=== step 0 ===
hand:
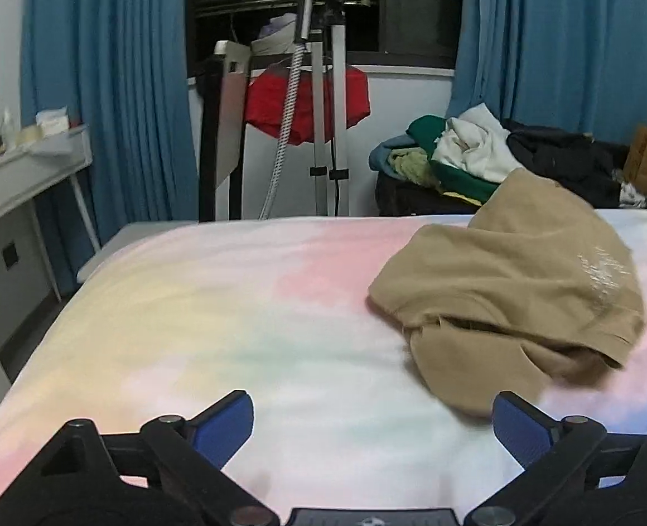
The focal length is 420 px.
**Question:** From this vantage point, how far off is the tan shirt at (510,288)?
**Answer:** 0.314 meters

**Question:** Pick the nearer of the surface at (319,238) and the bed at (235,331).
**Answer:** The bed at (235,331)

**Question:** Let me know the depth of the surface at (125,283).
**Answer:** 0.458 meters

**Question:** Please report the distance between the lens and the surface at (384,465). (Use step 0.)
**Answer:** 0.241 meters

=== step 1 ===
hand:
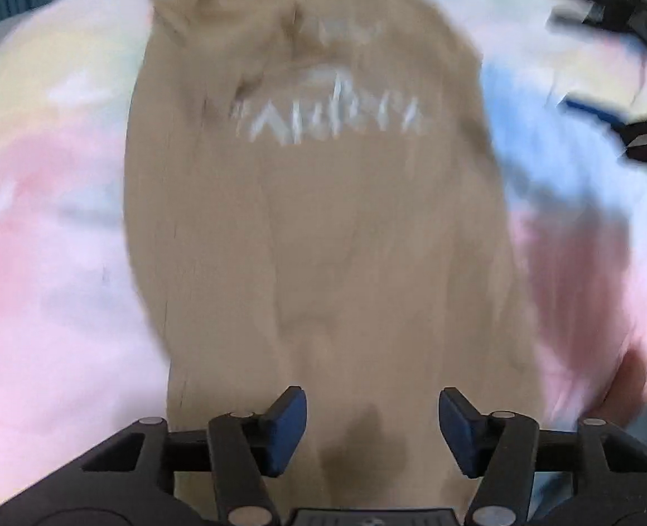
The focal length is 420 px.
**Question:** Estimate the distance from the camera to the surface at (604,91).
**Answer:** 0.576 meters

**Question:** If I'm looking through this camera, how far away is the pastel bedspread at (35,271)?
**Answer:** 0.293 meters

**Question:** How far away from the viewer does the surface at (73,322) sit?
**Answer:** 0.277 meters

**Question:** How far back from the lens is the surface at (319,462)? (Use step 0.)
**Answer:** 0.248 meters

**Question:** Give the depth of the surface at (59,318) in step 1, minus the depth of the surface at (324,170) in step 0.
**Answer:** -1.069 meters

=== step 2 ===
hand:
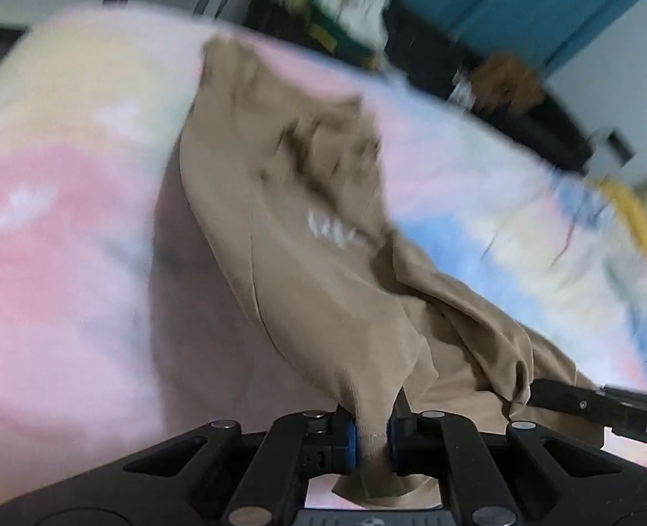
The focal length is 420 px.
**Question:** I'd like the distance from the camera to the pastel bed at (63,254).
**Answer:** 0.306 meters

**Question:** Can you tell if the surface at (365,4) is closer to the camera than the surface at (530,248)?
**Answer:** No

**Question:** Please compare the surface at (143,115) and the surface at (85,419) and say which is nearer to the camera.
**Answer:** The surface at (85,419)

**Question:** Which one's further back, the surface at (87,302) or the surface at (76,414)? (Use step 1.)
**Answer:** The surface at (87,302)

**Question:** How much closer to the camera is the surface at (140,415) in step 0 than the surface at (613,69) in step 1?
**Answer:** 0.365 meters

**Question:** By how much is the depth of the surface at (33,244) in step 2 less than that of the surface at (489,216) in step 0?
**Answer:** 0.089 meters

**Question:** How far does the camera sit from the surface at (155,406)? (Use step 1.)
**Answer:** 0.256 meters

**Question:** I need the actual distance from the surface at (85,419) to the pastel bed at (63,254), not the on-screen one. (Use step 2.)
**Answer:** 0.139 meters

